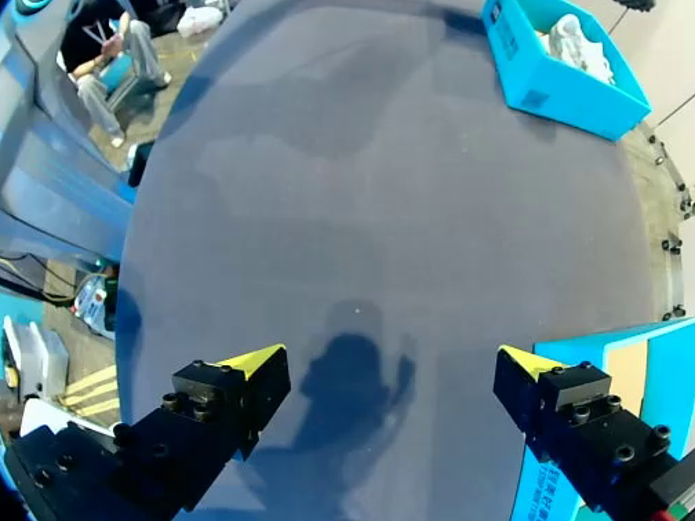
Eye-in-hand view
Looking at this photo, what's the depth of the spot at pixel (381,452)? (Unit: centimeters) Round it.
32 cm
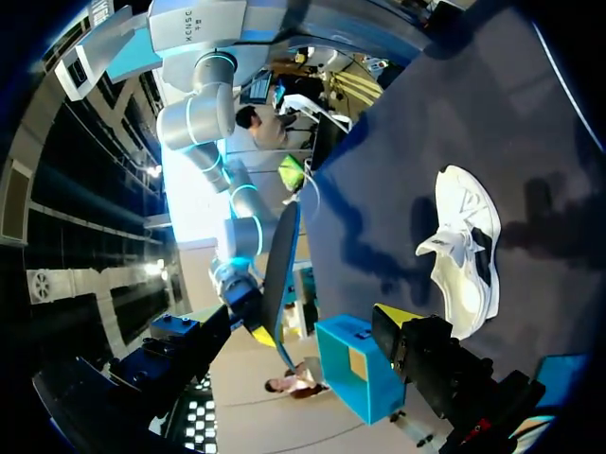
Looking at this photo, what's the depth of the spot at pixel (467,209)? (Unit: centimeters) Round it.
22 cm
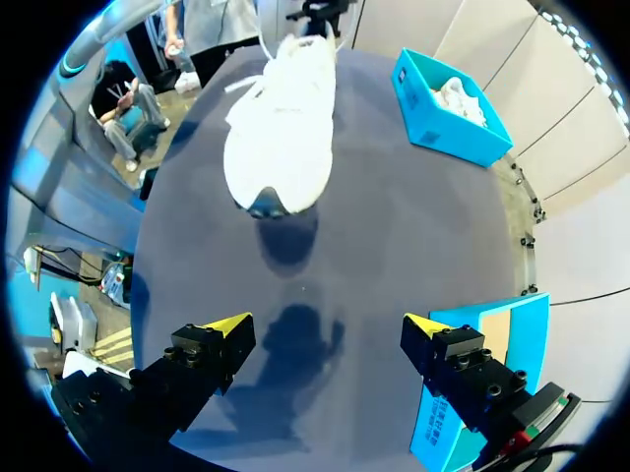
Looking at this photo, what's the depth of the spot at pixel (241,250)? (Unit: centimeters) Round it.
35 cm
